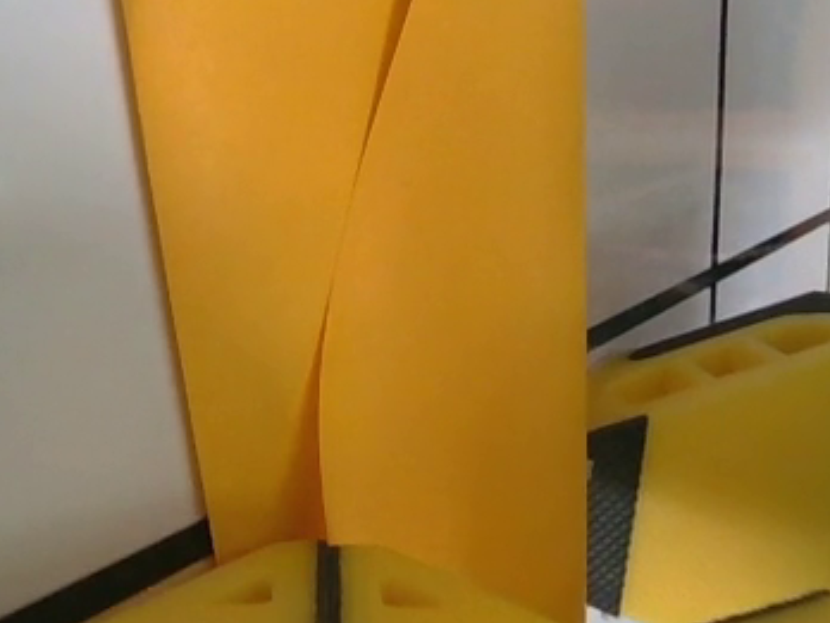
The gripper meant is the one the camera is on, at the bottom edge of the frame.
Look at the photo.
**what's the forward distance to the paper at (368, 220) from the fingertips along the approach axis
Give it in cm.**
2.2 cm

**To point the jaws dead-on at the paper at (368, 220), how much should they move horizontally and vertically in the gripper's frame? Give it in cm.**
0.4 cm to the right, 3.1 cm up

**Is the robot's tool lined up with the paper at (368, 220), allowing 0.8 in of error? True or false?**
false

